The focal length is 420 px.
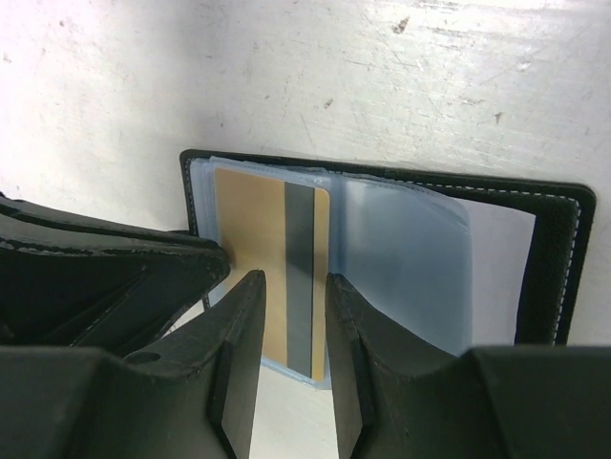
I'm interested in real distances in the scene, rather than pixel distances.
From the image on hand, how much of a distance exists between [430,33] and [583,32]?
0.038 metres

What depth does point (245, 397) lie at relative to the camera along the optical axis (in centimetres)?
9.7

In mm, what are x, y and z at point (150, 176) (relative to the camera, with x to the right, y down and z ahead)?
(-80, -27, 212)

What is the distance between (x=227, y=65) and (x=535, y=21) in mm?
105

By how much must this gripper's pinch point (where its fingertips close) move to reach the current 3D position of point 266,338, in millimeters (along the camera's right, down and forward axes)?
(-14, 32, 42)

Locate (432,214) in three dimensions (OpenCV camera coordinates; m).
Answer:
(0.041, -0.005, 0.133)

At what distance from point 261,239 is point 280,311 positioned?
0.033m

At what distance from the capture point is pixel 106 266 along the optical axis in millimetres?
136

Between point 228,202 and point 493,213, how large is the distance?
103 millimetres

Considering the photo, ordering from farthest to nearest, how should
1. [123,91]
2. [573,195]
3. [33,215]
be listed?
[123,91], [33,215], [573,195]

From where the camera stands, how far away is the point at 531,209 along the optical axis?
117 millimetres

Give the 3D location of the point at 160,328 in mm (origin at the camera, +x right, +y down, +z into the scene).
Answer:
(-55, 38, 158)

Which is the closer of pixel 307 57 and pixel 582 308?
pixel 582 308

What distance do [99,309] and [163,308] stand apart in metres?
0.024

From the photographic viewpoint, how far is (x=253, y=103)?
16.0 centimetres

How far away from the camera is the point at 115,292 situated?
142 mm

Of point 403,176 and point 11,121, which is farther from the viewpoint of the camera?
point 11,121

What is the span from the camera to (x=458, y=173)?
0.127m

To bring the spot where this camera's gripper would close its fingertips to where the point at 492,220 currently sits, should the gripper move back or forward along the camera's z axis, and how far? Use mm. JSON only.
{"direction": "back", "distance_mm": 25}

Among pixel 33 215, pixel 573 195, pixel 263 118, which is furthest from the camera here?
pixel 263 118

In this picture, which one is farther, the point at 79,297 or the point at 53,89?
the point at 53,89

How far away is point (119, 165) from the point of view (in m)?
0.224

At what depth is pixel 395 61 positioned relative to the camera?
0.412 ft

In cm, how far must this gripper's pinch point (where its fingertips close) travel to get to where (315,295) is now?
2.3

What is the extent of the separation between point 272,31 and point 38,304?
117 millimetres

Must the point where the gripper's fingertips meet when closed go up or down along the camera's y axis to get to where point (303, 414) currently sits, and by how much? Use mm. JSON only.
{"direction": "down", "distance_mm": 77}

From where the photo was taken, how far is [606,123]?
4.04 inches
